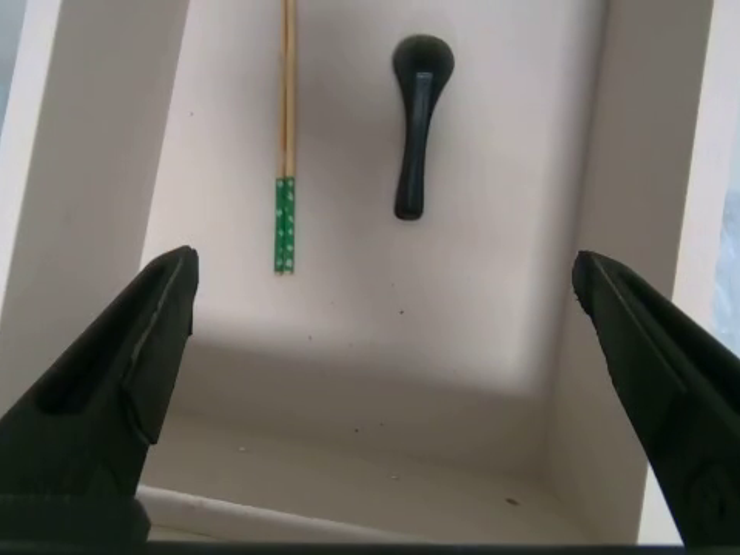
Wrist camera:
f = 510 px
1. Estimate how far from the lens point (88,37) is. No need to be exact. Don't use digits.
Twenty-seven centimetres
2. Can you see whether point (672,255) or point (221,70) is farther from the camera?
Point (221,70)
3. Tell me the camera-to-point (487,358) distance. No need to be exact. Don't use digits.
Thirty-seven centimetres
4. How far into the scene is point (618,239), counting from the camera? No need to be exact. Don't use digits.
Thirty centimetres
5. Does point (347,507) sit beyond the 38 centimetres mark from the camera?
No
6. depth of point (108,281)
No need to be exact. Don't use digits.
Thirty-three centimetres
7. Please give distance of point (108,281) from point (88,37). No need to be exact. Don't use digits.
Fifteen centimetres
